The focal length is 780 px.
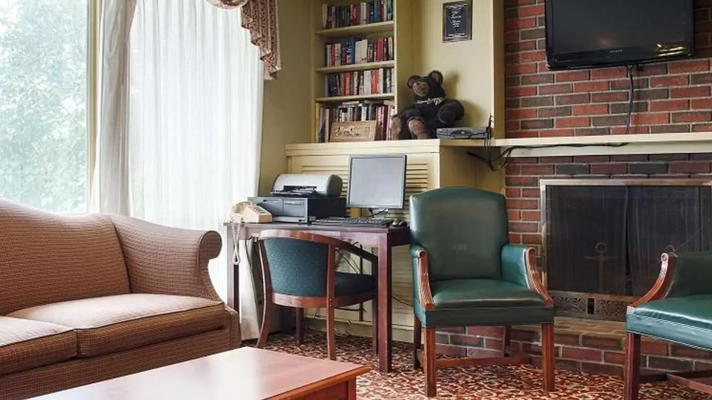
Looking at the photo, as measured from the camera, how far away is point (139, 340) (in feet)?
9.71

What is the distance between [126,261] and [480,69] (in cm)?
235

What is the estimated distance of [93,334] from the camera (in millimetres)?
2806

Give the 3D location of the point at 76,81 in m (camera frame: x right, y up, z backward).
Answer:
(-1.38, 0.58, -3.80)

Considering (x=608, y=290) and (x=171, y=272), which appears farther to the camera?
(x=608, y=290)

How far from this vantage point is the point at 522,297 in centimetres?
354

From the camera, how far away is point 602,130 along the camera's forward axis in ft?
14.3

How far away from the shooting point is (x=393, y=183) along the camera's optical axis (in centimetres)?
448

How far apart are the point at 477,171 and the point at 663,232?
1.12 metres

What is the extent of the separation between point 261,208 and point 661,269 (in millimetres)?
2171

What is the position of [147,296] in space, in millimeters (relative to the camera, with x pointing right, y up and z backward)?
(-904, -416, -3377)

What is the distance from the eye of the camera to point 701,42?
162 inches

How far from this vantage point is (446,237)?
4.04m

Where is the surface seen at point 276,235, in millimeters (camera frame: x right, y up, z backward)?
(-417, -185, -4046)

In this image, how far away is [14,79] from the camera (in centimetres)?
354

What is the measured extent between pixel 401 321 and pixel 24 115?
239 cm

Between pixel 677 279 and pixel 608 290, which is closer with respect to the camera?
pixel 677 279

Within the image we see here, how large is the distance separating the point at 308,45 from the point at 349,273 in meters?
1.62

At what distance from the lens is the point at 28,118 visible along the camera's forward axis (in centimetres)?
360

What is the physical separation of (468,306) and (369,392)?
0.61 meters

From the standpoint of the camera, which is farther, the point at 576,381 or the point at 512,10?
the point at 512,10
